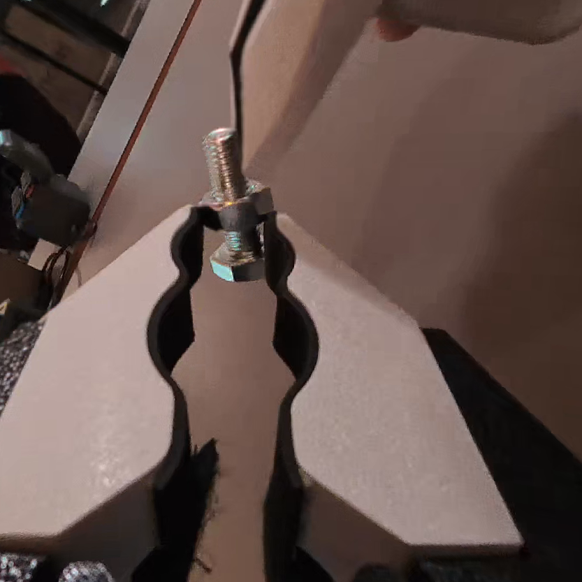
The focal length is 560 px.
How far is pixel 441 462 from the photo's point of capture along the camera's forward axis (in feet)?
0.249

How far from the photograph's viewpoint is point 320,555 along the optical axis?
7.8cm

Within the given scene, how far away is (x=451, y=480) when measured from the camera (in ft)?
0.242

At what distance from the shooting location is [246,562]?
0.195 m

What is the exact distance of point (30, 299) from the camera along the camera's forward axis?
52.6 cm

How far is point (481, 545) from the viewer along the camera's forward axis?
0.221ft

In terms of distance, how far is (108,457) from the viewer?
0.071 metres

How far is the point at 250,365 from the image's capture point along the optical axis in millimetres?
232

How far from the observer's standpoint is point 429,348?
9.4 cm
